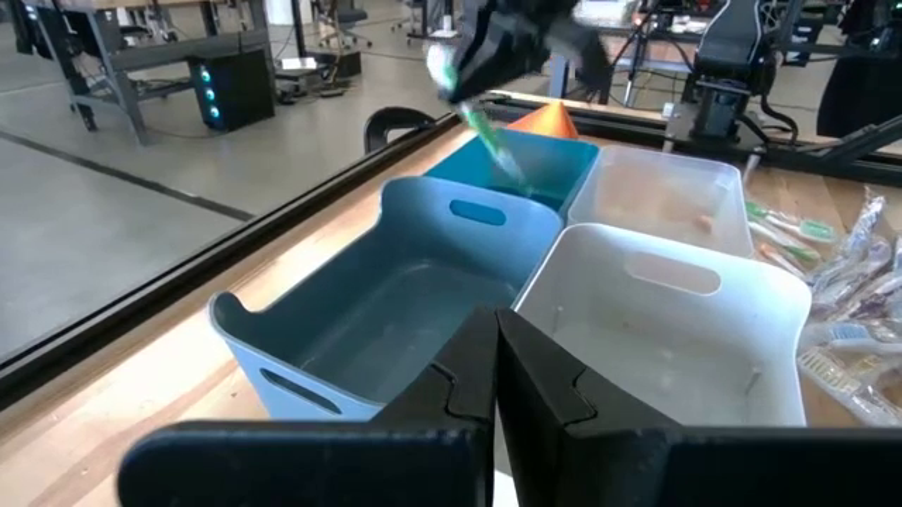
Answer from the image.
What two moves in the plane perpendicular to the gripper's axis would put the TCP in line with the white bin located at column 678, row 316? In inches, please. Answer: 5.4 in right, then 3.3 in down.
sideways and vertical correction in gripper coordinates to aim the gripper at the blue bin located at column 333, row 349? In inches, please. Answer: 3.6 in left, then 4.3 in down.
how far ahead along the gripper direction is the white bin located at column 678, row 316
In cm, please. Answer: 17.3 cm.
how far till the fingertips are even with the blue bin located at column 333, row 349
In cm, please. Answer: 17.2 cm.
